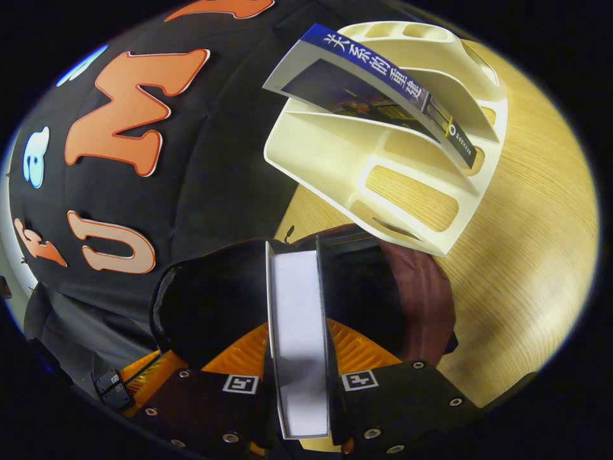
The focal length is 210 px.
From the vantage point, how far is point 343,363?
0.268 ft

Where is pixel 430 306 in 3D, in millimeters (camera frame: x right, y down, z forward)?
(130, 87, 170)

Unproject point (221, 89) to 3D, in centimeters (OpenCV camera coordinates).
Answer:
(-17.4, -35.0, 31.7)

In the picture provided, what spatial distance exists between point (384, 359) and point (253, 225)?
1.851 feet

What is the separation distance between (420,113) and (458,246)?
16.7 cm

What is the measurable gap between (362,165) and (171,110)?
1.349ft

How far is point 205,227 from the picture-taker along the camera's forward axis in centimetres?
52.9

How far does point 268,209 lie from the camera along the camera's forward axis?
59.0 cm

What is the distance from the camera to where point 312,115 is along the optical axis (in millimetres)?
218

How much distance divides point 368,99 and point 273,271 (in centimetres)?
19.0

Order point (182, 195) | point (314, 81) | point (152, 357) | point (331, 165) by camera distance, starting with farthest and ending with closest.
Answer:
point (182, 195) > point (331, 165) > point (314, 81) > point (152, 357)

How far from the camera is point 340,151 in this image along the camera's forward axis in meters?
0.308

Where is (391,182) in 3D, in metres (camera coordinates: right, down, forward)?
(0.129, -0.081, 0.283)

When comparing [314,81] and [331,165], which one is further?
[331,165]

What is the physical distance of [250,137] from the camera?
1.415ft

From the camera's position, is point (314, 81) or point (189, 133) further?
point (189, 133)

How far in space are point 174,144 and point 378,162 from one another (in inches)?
16.52

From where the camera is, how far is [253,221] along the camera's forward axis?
0.591 meters

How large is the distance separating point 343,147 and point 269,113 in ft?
0.793

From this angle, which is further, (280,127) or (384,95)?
(280,127)

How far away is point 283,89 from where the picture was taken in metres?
0.192

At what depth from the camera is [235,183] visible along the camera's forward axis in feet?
1.625

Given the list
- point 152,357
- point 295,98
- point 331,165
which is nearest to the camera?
point 152,357
